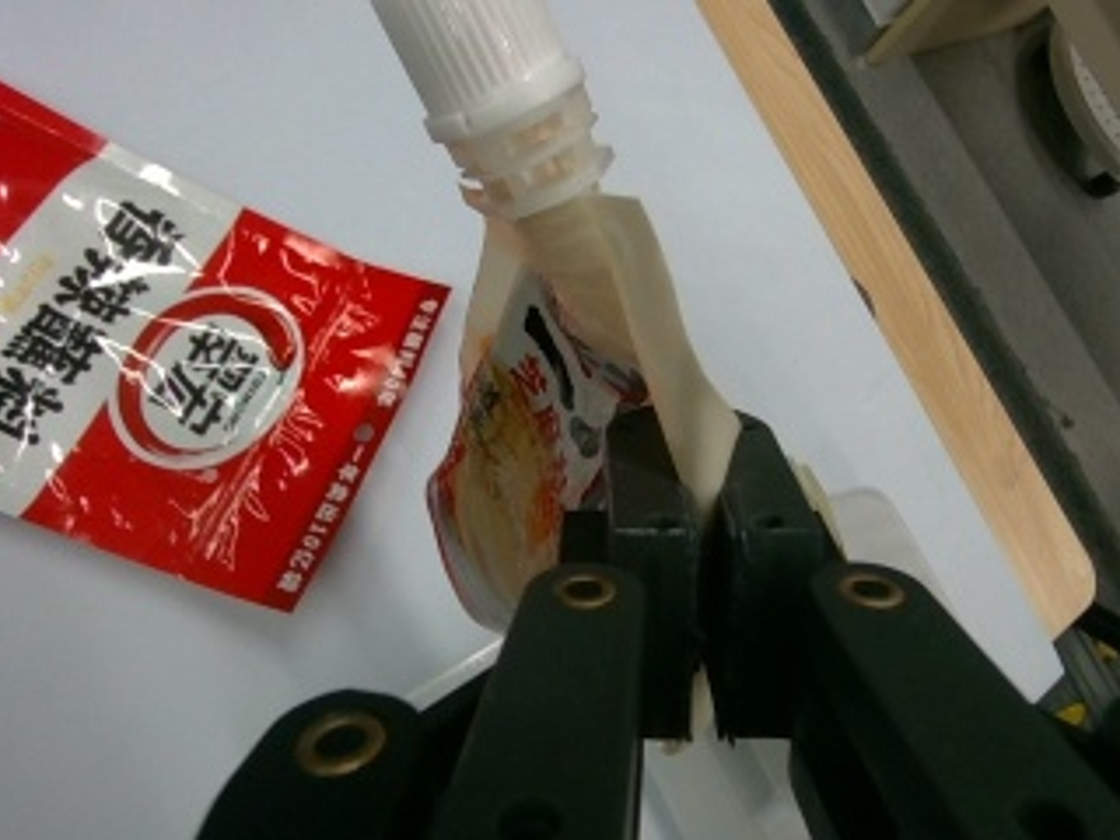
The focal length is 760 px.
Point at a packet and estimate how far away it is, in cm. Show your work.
Pixel: (145, 358)
Edge pixels: (23, 517), (182, 178)
Size in pixels = sqrt((182 - 23)**2 + (517 - 178)**2) = 374 px
Real size ~ 15.5 cm
Distance = focal length * real size / size in pixels = 760 * 15.5 / 374 = 31.5 cm
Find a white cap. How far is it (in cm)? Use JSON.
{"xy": [477, 47], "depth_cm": 8.2}
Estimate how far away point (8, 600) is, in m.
0.27
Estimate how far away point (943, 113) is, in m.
1.58
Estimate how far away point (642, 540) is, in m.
0.08
